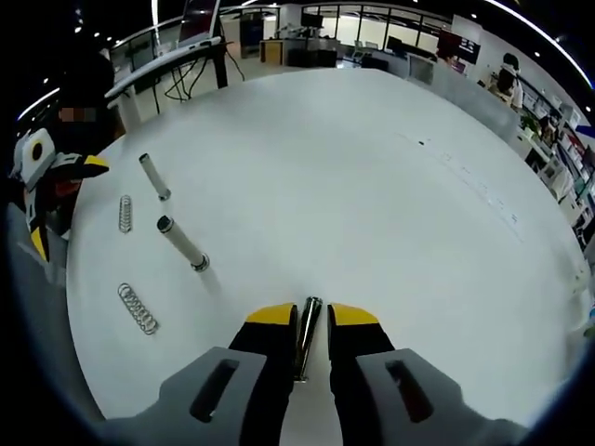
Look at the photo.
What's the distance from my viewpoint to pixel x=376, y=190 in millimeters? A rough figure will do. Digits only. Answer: 203
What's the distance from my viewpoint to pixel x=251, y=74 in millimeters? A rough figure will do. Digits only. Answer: 2852
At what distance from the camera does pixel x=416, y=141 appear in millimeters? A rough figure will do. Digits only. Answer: 286
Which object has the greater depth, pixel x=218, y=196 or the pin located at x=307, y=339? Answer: pixel x=218, y=196
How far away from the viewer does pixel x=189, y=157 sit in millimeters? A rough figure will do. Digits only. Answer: 233
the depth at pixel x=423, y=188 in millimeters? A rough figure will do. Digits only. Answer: 212
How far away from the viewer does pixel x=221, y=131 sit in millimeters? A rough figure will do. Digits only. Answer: 274
